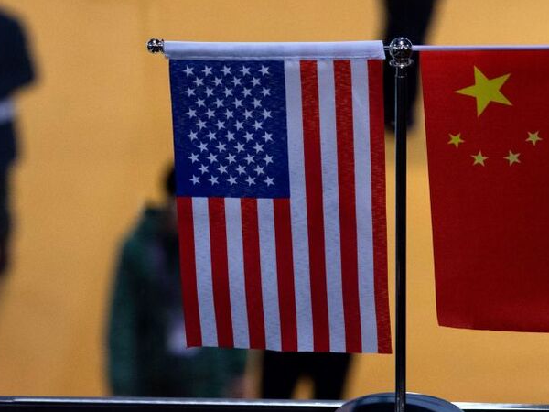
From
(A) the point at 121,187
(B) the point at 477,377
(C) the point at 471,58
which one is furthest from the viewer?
(A) the point at 121,187

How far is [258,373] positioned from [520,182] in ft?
12.0

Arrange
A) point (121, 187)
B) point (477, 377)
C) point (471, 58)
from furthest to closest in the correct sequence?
1. point (121, 187)
2. point (477, 377)
3. point (471, 58)

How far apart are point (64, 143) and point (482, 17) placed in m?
2.42

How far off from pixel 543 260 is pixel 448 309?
0.22 m

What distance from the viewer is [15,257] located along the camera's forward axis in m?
11.2

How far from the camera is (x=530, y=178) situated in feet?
16.7

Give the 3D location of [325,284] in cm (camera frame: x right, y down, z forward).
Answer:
(10, 16, 533)

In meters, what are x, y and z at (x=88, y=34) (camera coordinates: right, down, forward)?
(-1.06, -0.98, 14.93)

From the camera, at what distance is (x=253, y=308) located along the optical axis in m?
5.42

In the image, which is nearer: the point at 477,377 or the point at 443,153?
the point at 443,153

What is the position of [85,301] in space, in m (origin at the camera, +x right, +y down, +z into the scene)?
(-0.77, 0.39, 10.70)

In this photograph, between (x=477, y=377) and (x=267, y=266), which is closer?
(x=267, y=266)

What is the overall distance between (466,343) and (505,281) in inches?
182

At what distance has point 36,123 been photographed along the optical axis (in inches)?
525

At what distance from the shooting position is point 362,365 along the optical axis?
31.6 ft

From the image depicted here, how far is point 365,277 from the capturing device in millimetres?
5298

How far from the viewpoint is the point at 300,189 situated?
5.16 meters

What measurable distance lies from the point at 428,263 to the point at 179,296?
2029 mm

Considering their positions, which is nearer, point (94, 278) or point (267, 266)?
point (267, 266)

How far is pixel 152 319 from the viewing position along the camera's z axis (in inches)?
343

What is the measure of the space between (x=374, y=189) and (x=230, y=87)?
36 cm

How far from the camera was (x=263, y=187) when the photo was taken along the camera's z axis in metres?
5.18
